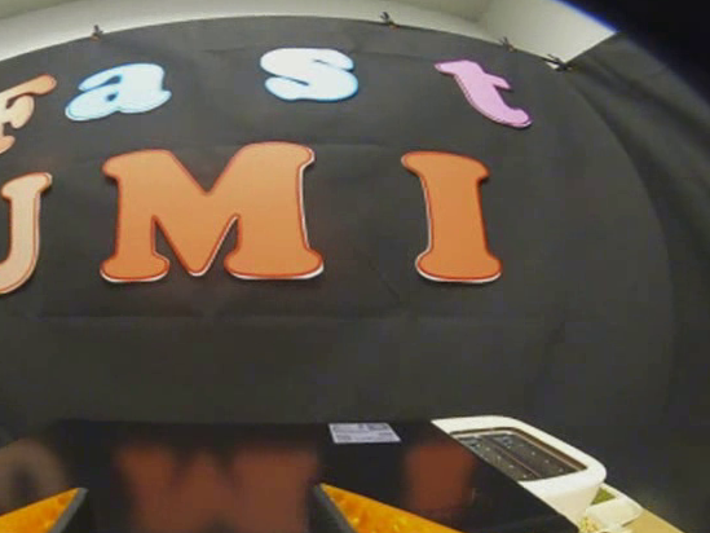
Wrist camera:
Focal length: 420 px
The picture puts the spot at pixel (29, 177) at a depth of 0.661 meters.
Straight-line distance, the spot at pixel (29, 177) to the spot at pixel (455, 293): 0.864 meters.
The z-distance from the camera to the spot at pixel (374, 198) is 0.747 meters.
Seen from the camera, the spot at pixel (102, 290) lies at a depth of 0.660 meters.
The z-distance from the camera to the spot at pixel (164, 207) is 0.691 meters.
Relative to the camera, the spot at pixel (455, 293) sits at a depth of 0.750 meters.
